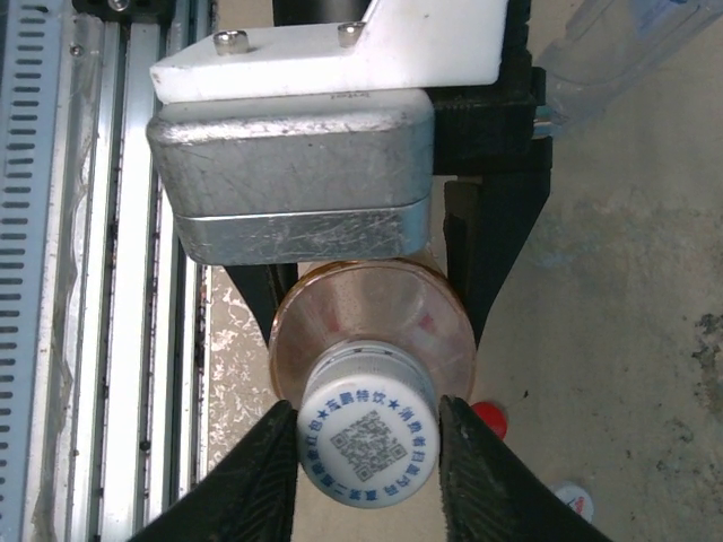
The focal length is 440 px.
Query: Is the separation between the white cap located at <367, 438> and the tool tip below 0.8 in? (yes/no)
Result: Yes
